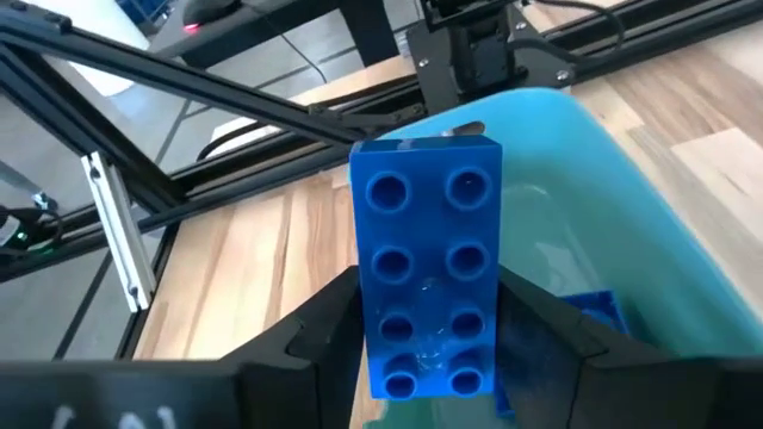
**Estimate how much forward motion is left before the fingertips draw level with the teal bin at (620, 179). Answer in a sentence.**
For the fingertips to be even with the teal bin, the arm must advance 8.3 cm.

**The gripper must shift which way to line up with the teal bin, left or right? Answer in a sentence.**
Horizontally, the teal bin is offset from the gripper to the right.

**Please estimate the fingertips' distance from the blue block. Answer in a sentence.**
The blue block is located 2.1 cm from the end effector's fingertips.

